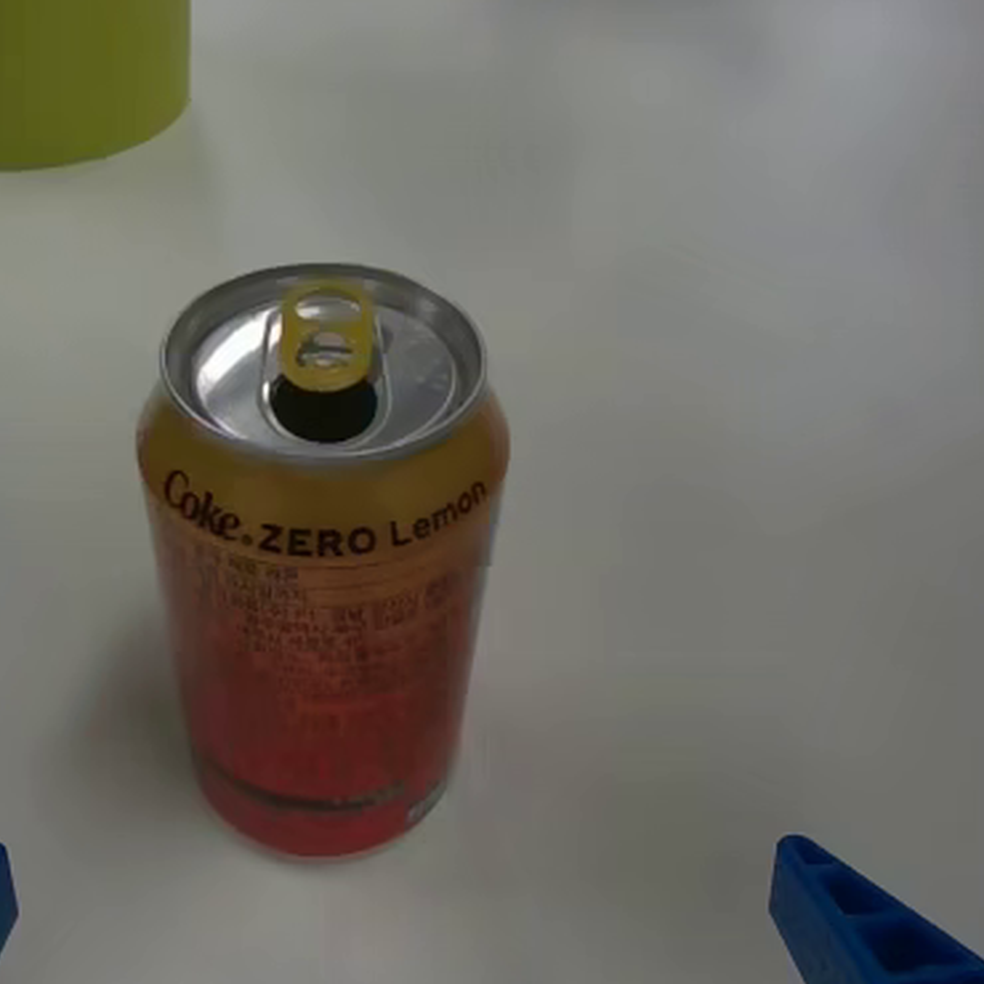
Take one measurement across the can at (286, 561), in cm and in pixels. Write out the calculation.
Actual size ≈ 5.9 cm
Edge pixels: (158, 561), (485, 561)
Apparent size = 485 − 158 = 327 px
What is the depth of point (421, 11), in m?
0.619
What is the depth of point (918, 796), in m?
0.262
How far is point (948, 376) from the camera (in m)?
0.388
